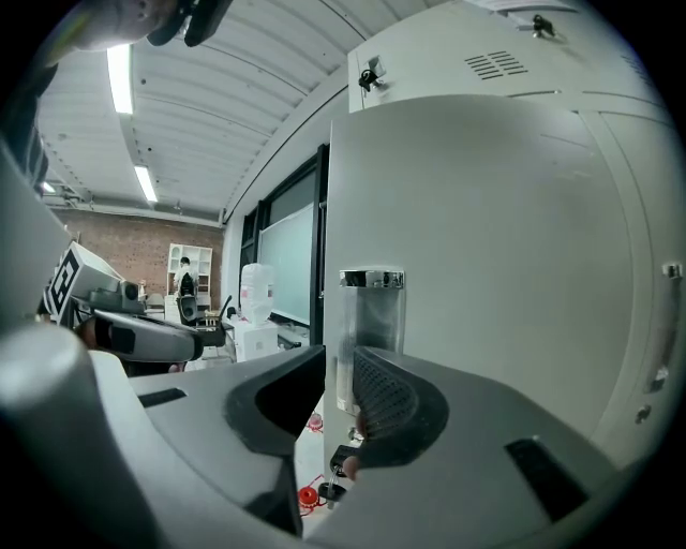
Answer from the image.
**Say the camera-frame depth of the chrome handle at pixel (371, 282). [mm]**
109 mm

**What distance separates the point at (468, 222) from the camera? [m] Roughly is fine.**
0.10 m

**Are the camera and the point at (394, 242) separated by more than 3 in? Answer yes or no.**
yes

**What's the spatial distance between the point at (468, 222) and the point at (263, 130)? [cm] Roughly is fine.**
234 cm

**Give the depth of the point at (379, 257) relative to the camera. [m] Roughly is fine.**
0.11 m

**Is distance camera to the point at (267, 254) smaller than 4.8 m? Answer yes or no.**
yes

